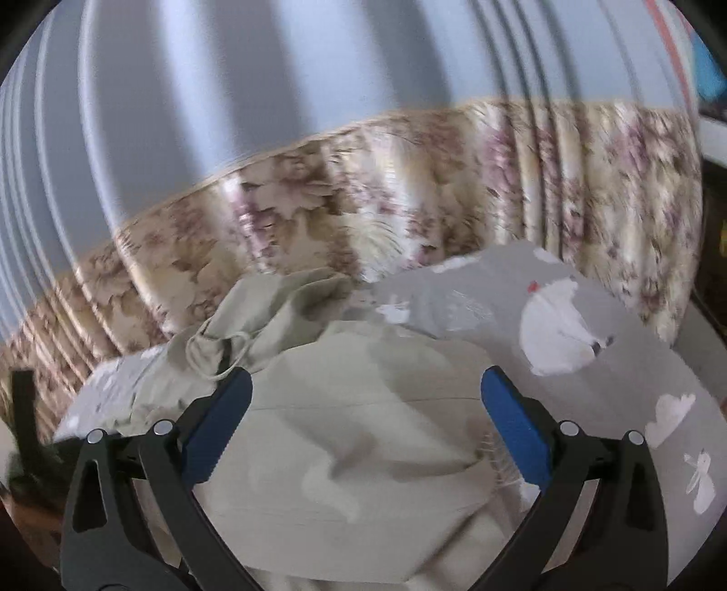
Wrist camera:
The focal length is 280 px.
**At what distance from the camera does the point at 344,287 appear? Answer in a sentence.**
It's roughly 41.6 centimetres from the lens.

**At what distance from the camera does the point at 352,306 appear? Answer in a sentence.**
It's roughly 39.8 centimetres from the lens.

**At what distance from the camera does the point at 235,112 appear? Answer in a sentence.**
It's roughly 35.1 centimetres from the lens.

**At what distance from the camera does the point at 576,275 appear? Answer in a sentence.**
It's roughly 30.2 centimetres from the lens.

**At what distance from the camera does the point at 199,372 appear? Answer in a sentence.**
It's roughly 30.2 centimetres from the lens.

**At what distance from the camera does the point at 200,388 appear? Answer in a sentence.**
It's roughly 28.1 centimetres from the lens.

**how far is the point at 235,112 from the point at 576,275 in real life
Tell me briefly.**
Close to 56.9 centimetres.

